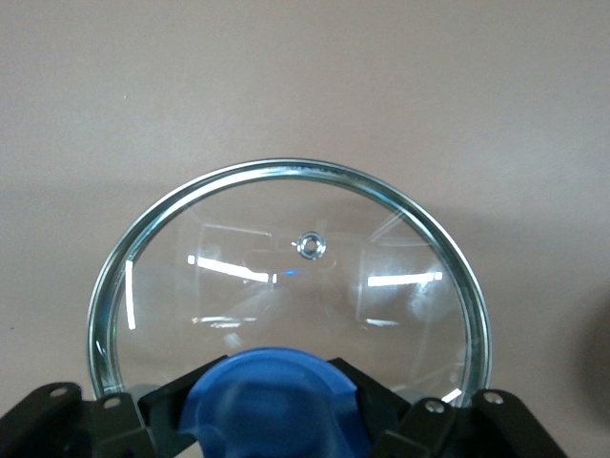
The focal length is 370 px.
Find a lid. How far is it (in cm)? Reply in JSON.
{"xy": [293, 253], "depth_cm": 33.8}
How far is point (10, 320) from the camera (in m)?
0.363
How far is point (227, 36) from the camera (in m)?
0.328
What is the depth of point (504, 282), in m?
0.359
